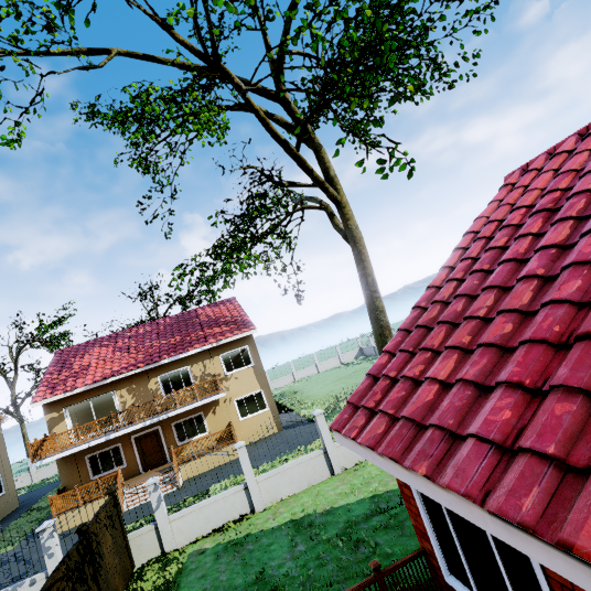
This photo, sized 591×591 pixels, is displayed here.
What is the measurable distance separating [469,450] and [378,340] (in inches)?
710

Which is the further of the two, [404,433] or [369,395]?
[369,395]

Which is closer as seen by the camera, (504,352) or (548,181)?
(504,352)

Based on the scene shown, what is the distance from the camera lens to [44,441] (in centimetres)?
1711

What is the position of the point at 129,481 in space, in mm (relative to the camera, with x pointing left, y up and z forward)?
(9469, -10559, 19592)

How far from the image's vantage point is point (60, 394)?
19.6 meters

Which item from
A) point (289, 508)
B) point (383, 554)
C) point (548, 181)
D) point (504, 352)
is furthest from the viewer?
point (289, 508)

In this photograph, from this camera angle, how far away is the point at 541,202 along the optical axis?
521cm

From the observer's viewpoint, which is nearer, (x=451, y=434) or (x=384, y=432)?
(x=451, y=434)

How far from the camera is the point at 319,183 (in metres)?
20.1

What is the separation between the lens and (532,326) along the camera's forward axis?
11.5 ft

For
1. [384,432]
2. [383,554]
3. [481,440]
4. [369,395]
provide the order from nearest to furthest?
1. [481,440]
2. [384,432]
3. [369,395]
4. [383,554]

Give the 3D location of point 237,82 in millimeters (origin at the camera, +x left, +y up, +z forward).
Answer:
(2350, 8515, 13935)

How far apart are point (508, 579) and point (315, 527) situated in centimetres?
746

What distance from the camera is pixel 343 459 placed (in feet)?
44.4

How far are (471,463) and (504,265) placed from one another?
2.91 meters

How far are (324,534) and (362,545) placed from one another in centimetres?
131

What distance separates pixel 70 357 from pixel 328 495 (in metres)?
20.2

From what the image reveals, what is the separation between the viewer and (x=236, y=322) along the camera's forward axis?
2419cm

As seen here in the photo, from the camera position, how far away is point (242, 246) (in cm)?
2215

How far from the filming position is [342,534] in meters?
9.40

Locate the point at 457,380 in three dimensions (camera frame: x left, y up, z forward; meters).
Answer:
(-1.71, -0.91, 3.86)

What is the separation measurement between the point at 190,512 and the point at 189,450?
33.2ft
